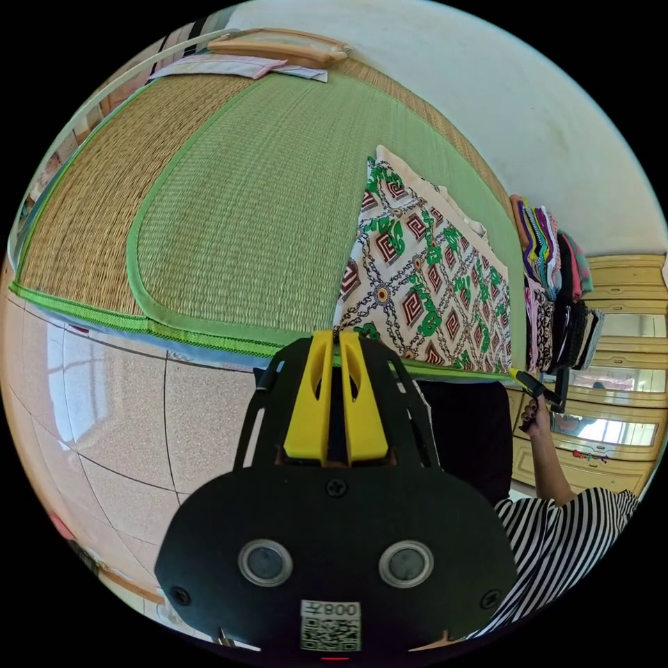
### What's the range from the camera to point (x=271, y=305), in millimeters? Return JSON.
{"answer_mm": 444}

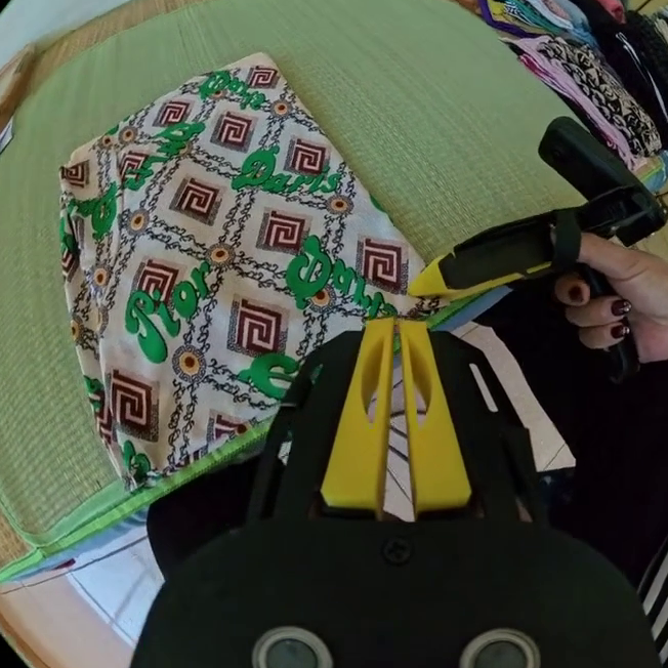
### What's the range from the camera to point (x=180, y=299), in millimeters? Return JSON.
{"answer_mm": 460}

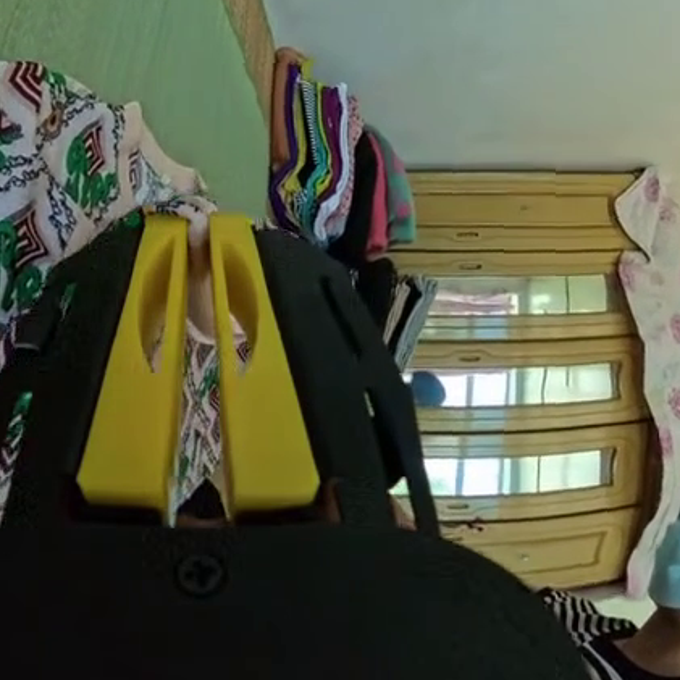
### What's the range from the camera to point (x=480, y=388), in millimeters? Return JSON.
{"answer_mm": 3850}

